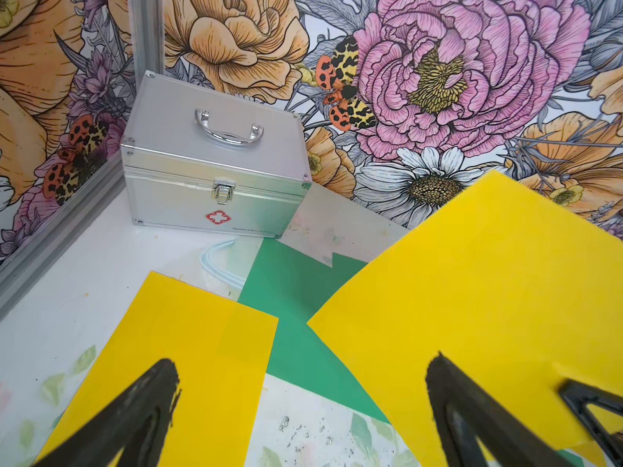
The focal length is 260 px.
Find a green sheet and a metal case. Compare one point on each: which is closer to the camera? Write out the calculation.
Green sheet: at (289, 286), depth ≈ 46.9 cm
Metal case: at (208, 179), depth ≈ 36.2 cm
Compare the depths: 36.2 < 46.9
Closer to the camera: metal case
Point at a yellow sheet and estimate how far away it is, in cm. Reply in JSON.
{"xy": [507, 286], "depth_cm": 20.7}
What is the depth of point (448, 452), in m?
0.082
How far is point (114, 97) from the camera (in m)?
0.458
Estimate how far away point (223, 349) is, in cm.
37.6
